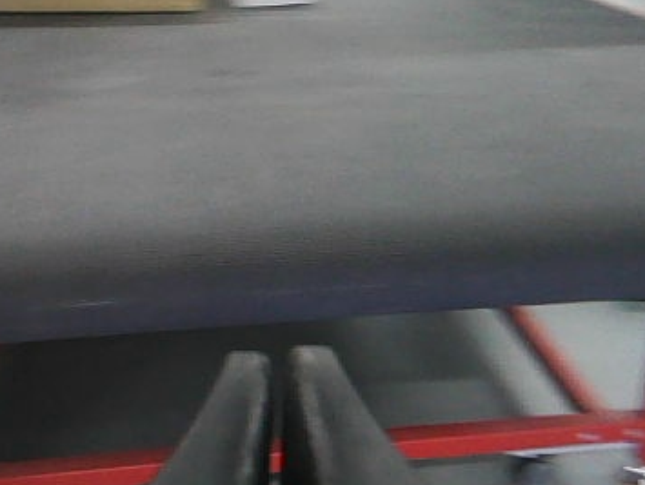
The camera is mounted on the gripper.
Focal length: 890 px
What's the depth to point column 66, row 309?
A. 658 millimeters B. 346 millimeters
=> A
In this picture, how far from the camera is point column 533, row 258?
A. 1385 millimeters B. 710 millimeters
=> B
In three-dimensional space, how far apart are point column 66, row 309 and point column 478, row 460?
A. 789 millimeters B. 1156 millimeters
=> B
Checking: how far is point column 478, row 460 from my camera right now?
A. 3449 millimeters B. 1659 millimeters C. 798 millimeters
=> B
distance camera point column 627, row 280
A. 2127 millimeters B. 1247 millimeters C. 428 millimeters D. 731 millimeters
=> D
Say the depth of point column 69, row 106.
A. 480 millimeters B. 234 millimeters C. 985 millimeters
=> C
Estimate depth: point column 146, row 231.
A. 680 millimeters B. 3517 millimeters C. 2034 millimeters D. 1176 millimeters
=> A
